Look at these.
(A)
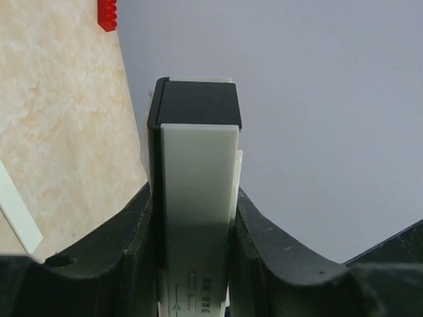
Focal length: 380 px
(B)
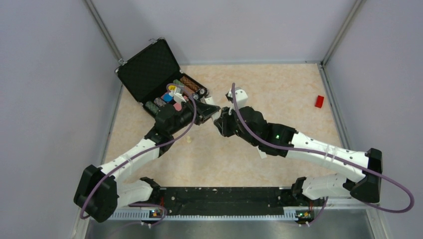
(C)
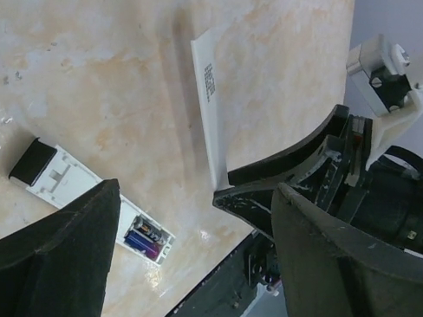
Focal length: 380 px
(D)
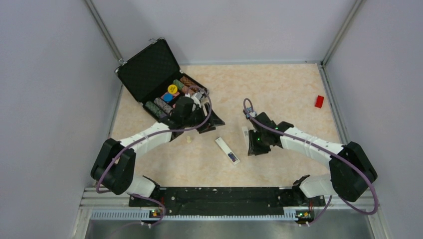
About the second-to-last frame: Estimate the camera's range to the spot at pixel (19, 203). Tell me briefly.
Roughly 21.8 cm from the viewpoint.
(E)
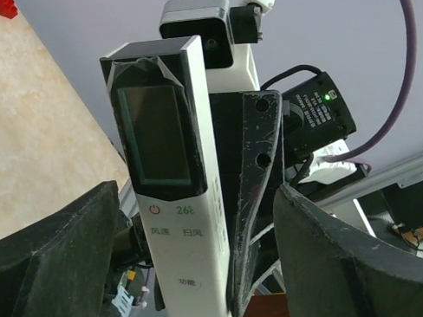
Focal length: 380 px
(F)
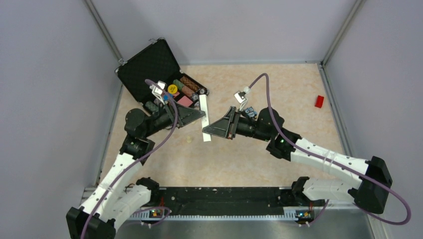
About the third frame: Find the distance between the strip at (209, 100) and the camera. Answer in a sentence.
It's 29.7 cm away.
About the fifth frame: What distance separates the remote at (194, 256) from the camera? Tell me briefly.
Roughly 15.1 cm.
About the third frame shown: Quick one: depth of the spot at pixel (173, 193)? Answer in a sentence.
It's 33.7 cm away.
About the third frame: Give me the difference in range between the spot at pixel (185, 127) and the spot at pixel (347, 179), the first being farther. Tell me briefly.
8.7 cm.
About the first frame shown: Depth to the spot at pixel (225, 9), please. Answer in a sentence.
The spot at pixel (225, 9) sits about 71.6 cm away.
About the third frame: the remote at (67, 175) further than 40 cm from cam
no
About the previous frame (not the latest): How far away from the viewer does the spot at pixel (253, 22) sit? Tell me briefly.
Somewhere near 22.9 cm.
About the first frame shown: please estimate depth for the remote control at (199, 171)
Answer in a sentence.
The depth is 9.4 cm.
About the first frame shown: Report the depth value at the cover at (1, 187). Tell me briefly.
Somewhere near 37.7 cm.
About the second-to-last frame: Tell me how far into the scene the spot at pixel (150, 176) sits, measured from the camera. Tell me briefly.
Close to 13.0 cm.
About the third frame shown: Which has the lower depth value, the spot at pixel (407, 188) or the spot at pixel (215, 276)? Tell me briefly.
Going with the spot at pixel (407, 188).
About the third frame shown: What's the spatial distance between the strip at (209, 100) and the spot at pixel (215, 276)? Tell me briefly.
23.0 cm
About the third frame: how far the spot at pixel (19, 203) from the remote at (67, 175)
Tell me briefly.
Best guess: 3.6 cm.
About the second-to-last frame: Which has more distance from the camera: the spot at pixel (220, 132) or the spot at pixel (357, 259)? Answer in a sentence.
That would be the spot at pixel (220, 132).
